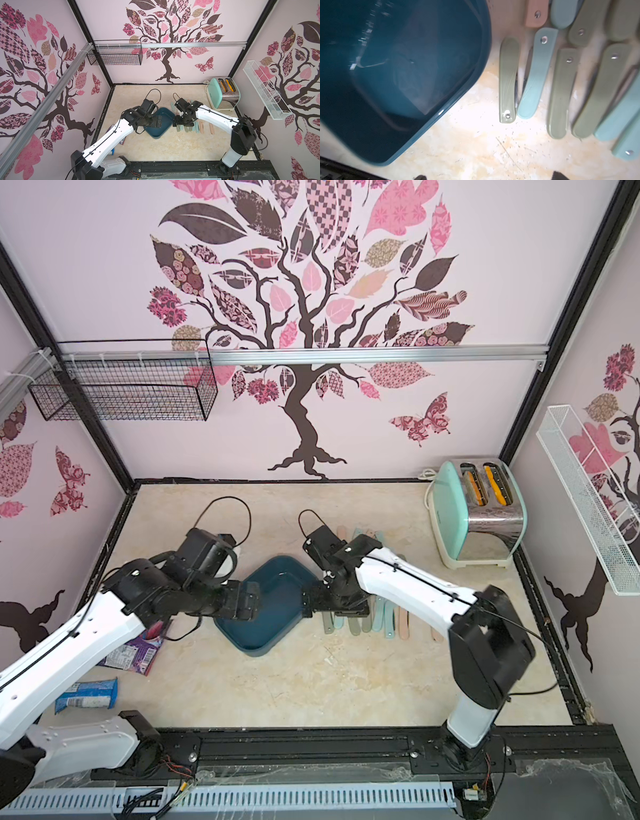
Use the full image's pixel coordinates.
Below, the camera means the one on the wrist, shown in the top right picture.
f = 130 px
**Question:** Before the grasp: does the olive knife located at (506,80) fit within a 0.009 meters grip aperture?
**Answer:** No.

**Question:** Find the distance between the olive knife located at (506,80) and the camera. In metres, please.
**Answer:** 0.164

